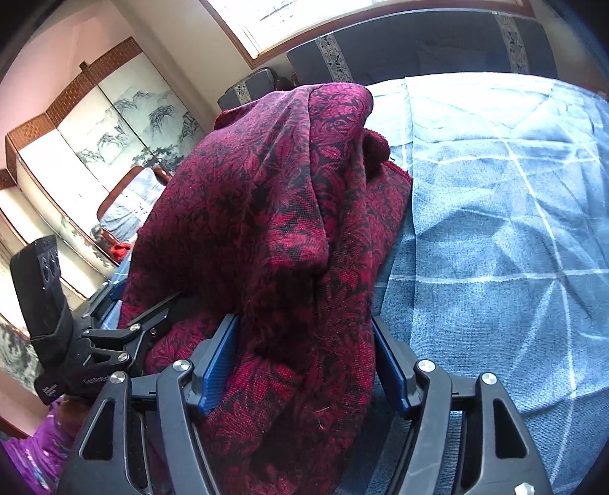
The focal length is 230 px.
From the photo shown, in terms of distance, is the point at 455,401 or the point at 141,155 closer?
the point at 455,401

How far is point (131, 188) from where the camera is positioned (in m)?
1.220

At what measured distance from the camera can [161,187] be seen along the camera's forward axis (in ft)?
4.434

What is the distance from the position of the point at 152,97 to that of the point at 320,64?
56.52 inches

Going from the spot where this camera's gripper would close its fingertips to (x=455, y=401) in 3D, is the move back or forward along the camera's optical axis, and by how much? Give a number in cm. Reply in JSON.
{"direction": "back", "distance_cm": 7.0}

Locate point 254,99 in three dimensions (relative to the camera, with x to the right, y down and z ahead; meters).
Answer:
(-0.339, -1.111, 1.320)

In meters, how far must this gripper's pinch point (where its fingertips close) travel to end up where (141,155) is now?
2.096

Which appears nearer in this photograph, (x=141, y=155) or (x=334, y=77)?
(x=334, y=77)

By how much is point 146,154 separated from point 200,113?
1.991ft

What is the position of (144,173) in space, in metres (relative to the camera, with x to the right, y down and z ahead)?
(-1.099, -0.599, 1.265)

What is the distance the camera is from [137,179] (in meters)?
1.240

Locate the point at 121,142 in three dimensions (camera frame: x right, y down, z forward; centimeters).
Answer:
(-148.2, -95.6, 129.8)

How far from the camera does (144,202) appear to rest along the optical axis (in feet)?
4.188

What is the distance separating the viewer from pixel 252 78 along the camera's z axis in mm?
1218

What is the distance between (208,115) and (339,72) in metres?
1.333

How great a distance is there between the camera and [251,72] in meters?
1.298

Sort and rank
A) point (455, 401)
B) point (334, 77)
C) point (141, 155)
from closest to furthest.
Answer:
point (455, 401) < point (334, 77) < point (141, 155)

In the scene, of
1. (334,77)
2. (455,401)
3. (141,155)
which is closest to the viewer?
(455,401)

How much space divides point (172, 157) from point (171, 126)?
0.925 ft

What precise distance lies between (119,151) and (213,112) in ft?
3.017

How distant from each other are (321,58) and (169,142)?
4.619 ft

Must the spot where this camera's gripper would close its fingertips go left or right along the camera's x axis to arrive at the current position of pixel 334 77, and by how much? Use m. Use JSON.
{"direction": "right", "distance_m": 0.176}

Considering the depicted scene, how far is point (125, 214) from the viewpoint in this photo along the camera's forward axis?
120.5 cm

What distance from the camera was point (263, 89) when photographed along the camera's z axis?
1247 millimetres

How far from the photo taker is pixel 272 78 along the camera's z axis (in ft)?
3.858
